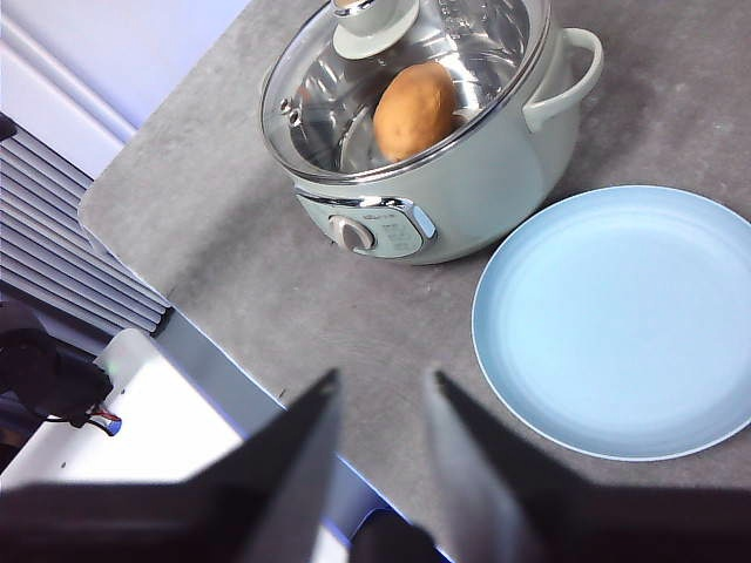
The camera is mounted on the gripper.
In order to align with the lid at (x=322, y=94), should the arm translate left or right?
The answer is left.
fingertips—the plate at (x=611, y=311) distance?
My estimate: 29.1 cm.
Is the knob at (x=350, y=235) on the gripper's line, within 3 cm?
Nope
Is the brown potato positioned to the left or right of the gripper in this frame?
For the brown potato, it's right.
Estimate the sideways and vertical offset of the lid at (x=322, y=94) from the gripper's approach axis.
Aligning the claw with the lid at (x=322, y=94) in the gripper's own frame takes 5.7 cm left and 5.5 cm up.
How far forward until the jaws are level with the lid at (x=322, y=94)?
40.7 cm.
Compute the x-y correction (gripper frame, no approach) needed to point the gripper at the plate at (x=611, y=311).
Shift 16.2 cm right and 8.5 cm down.
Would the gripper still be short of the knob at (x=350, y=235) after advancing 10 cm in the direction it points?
Yep
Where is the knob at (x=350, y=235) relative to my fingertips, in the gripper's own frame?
Move the gripper 2.6 cm left, 4.2 cm down and 27.3 cm forward.
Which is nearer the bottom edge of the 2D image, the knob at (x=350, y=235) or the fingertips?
The fingertips are nearer the bottom of the 2D image than the knob at (x=350, y=235).
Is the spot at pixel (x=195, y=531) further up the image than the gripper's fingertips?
Nope.
